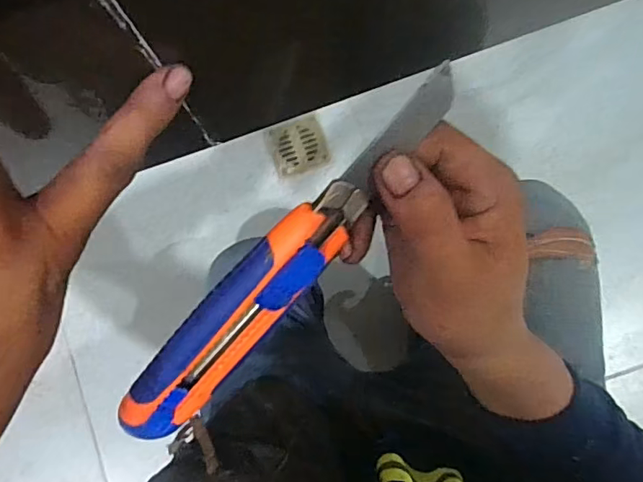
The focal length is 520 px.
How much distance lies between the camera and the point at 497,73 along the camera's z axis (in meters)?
0.955

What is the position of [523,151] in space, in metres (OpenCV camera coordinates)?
(0.375, -0.166, 0.956)

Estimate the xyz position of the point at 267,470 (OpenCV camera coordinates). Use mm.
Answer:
(-39, 163, 367)

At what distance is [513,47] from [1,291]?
95.9cm

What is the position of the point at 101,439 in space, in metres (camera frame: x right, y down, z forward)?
(-0.378, 0.341, 0.885)

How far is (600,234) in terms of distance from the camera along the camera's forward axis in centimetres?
91.6

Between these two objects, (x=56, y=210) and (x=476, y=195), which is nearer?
(x=56, y=210)

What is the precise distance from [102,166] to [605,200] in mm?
925

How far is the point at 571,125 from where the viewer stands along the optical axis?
92.6 cm

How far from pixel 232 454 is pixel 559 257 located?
0.946 feet

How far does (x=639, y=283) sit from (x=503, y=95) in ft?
1.341

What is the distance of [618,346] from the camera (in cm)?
88.4

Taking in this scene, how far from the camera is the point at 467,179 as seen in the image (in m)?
0.213

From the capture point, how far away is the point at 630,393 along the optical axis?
882 mm

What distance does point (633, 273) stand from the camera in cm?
89.8

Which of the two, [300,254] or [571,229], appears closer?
[300,254]

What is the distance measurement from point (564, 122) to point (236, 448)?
0.822 meters

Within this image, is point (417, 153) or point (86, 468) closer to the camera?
point (417, 153)

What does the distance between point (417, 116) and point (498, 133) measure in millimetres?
778

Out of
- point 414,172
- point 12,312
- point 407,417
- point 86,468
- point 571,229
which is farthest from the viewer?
point 86,468

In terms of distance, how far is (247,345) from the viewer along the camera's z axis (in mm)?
228

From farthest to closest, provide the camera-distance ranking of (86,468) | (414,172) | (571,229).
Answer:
(86,468) > (571,229) > (414,172)

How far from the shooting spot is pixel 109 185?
0.198 m
